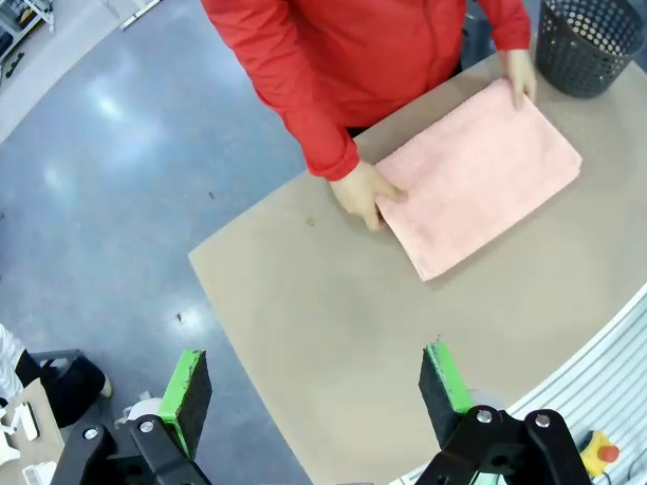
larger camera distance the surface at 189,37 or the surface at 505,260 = surface at 189,37
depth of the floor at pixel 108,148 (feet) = 7.0
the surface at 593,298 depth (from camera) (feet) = 1.9
